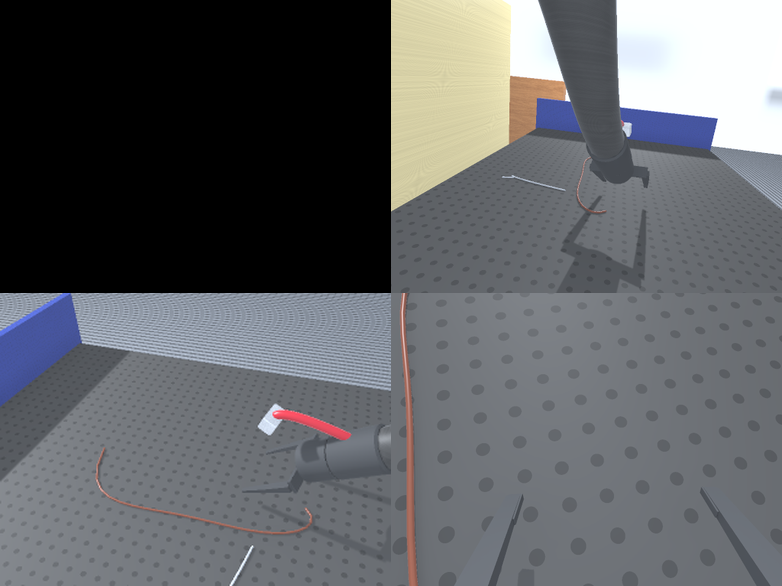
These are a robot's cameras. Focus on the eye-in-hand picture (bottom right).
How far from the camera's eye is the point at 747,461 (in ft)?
0.542

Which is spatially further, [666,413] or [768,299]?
[768,299]

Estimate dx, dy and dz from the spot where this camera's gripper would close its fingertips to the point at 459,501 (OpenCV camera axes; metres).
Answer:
(-0.090, 0.010, 0.020)

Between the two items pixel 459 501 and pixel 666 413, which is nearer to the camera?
pixel 459 501

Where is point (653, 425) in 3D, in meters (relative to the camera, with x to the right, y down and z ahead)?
(0.048, -0.010, 0.172)

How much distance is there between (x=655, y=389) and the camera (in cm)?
18.5

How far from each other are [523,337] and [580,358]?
52 mm

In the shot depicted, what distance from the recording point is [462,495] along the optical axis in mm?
146

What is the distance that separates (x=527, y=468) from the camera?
15.5cm

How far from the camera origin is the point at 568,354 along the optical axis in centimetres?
19.3

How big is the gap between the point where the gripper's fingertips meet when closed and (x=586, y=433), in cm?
5.5

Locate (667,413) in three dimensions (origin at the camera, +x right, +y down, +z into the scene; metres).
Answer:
(0.060, -0.019, 0.176)

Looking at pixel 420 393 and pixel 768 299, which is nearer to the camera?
pixel 420 393

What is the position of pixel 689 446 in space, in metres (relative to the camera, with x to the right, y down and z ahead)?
(0.073, 0.005, 0.167)

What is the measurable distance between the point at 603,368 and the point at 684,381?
0.066 meters

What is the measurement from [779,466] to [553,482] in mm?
157

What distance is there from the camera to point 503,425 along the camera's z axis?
0.544 feet

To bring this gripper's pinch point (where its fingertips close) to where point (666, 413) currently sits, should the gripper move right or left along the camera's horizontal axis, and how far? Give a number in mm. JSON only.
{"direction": "right", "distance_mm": 46}

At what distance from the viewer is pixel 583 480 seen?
0.505 ft

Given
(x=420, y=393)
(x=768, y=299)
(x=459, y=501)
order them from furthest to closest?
1. (x=768, y=299)
2. (x=420, y=393)
3. (x=459, y=501)

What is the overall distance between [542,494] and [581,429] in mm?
52

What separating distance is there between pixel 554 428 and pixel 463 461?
0.206 feet

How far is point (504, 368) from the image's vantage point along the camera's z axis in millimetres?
184

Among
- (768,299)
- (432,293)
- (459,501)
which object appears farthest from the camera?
(768,299)

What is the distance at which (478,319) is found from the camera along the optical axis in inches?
7.96

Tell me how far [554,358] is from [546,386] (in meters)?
0.028
